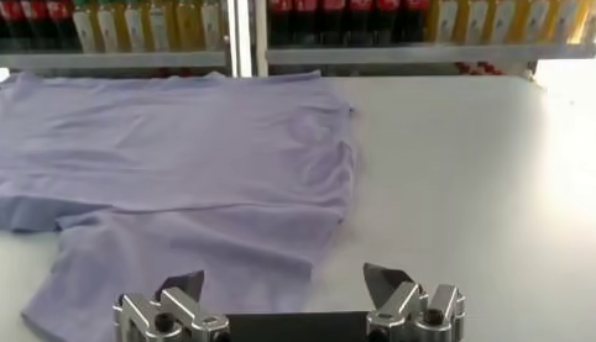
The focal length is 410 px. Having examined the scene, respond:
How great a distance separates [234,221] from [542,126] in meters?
0.386

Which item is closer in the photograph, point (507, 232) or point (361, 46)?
point (507, 232)

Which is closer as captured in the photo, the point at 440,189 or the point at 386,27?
the point at 440,189

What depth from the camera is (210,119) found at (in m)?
0.492

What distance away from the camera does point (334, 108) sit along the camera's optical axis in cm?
51.5

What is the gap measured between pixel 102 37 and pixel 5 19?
27.2 centimetres

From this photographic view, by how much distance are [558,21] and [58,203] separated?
3.961 feet

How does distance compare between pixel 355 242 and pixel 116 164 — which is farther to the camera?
pixel 116 164

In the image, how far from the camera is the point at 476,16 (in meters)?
1.069

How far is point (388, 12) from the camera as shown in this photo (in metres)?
1.080

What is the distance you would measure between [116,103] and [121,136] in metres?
0.126

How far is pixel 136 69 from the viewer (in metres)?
1.302

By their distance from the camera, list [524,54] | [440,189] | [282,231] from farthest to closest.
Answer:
[524,54], [440,189], [282,231]

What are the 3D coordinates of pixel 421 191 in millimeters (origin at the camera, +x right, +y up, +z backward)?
(107, -19, -360)

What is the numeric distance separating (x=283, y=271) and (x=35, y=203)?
0.200m

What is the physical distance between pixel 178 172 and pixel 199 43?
2.786 ft

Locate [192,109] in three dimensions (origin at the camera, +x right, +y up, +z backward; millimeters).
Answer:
(-138, 80, -522)

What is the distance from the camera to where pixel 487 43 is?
1.099 metres

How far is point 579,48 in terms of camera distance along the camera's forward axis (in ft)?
3.544

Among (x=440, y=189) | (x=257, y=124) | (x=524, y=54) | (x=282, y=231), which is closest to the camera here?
(x=282, y=231)

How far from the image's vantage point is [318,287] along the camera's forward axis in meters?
0.260

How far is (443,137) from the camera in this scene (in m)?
0.457

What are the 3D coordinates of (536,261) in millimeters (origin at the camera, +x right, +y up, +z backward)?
(164, -62, -285)
